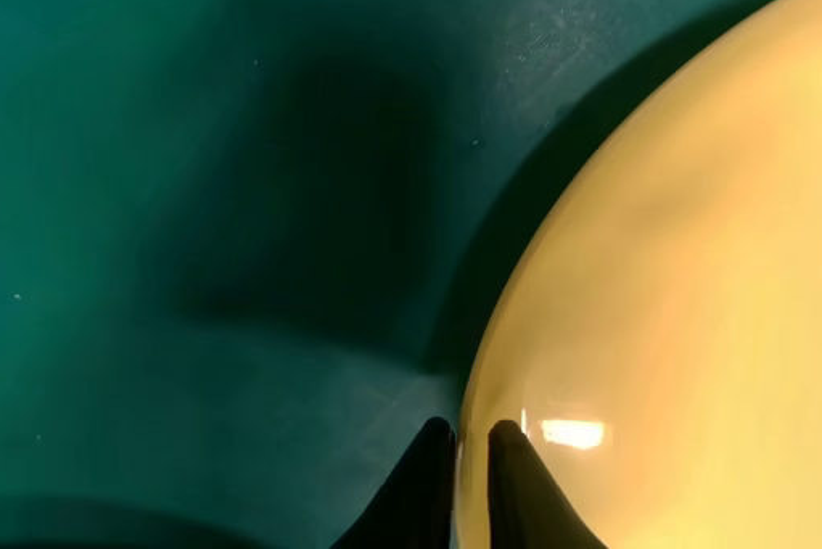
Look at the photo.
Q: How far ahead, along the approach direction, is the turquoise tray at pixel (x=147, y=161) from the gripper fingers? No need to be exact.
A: 2cm
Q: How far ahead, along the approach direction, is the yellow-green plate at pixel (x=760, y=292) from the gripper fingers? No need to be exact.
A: 3cm
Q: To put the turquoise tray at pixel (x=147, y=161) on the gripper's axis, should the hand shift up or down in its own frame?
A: Up
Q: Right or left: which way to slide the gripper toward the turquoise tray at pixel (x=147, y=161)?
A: Left
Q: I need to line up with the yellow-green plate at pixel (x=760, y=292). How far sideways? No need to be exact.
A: 6cm to the right
